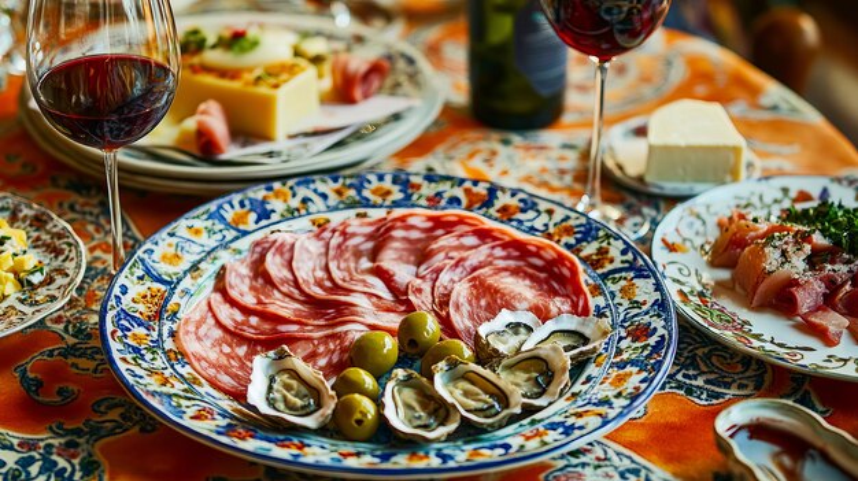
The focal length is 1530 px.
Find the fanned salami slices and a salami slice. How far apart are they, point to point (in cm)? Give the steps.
Fanned salami slices: at (370, 288), depth ~ 88.1 cm
Salami slice: at (276, 304), depth ~ 86.7 cm
Difference across the image ~ 5.4 cm
Depth difference = 88.1 - 86.7 = 1.4 cm
Total distance = sqrt(difference across the image**2 + depth difference**2) = sqrt(5.4**2 + 1.4**2) = 5.6 cm
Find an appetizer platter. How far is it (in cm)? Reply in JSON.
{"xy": [296, 148], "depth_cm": 105.3}
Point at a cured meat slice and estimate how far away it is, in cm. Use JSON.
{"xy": [241, 351], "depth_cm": 83.0}
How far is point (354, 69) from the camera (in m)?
1.123
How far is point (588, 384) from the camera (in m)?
0.797
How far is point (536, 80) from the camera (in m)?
1.114
